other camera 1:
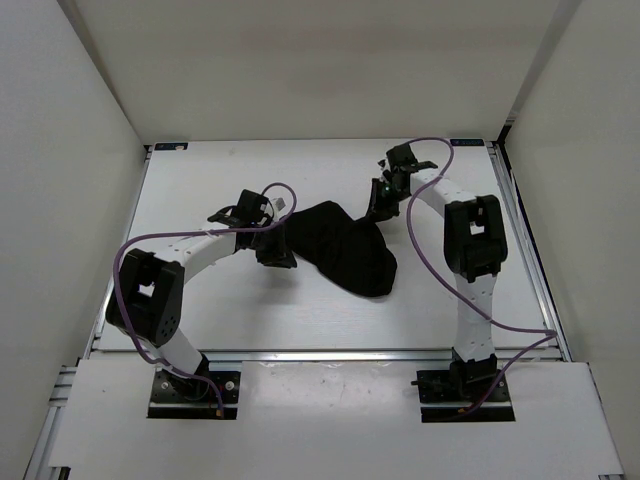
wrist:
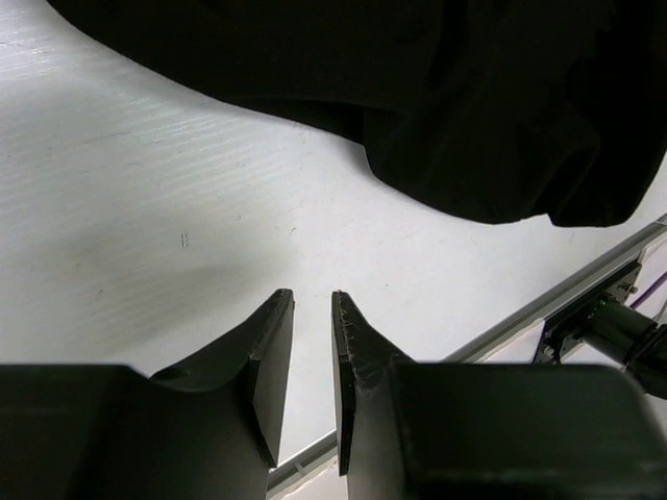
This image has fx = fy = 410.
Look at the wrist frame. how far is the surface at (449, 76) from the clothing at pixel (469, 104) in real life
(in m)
Roughly 0.026 m

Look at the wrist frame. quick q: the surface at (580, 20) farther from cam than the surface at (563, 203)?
No

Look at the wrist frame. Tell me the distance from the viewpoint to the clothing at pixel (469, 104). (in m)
Roughly 0.207 m

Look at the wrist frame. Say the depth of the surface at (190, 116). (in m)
Roughly 0.153 m

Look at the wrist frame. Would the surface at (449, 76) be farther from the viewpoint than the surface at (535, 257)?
No

